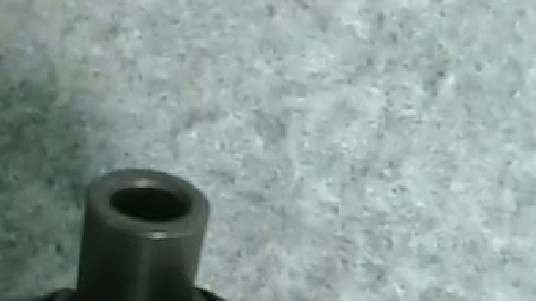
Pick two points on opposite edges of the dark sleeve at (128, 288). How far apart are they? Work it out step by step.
Real span ≈ 1.9 cm
Edges: (77, 283), (193, 296)
Span in the image = √((193 − 77)² + (296 − 283)²) = 117 px
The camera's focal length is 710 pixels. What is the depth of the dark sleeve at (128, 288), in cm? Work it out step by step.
Distance from the camera = focal length × real span ÷ span in the image = 710 × 1.9 ÷ 117 = 11.5 cm
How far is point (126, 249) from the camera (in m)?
0.106
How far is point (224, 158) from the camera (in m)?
0.163
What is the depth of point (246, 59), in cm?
17.0
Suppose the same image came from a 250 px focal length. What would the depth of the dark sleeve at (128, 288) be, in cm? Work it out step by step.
Distance from the camera = focal length × real span ÷ span in the image = 250 × 1.9 ÷ 117 = 4.1 cm
